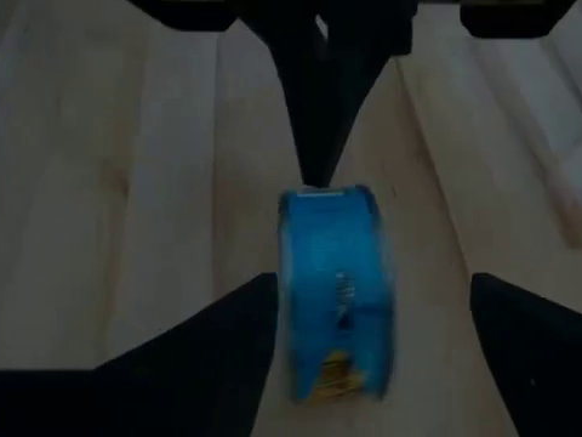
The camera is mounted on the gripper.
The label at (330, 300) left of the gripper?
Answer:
yes
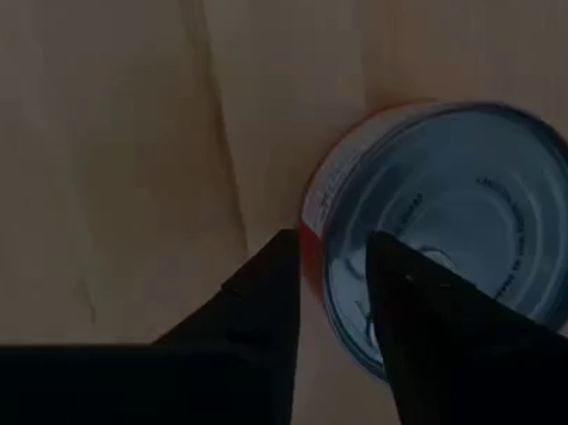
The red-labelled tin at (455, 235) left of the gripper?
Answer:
no
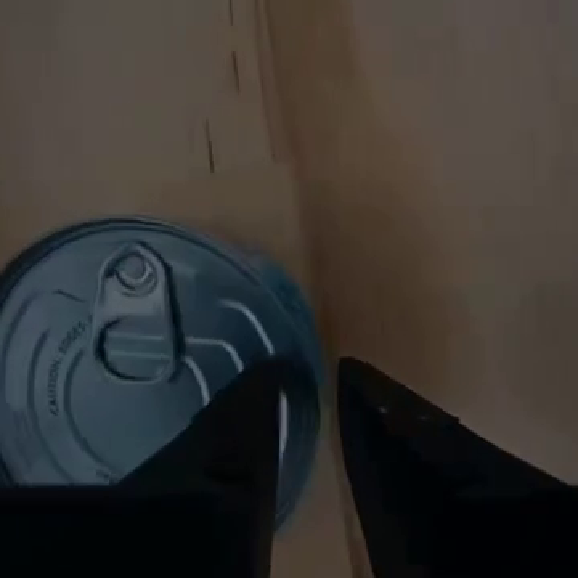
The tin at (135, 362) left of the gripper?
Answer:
yes
